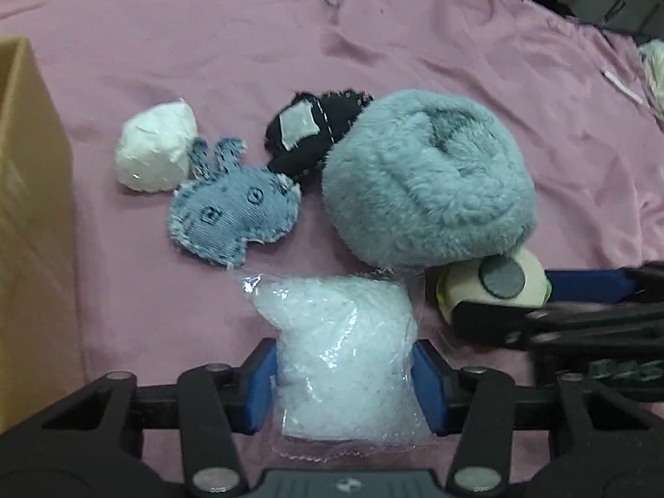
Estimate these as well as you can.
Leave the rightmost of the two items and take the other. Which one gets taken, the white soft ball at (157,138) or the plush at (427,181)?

the white soft ball

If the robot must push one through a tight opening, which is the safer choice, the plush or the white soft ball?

the white soft ball

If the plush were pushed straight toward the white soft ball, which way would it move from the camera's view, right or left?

left

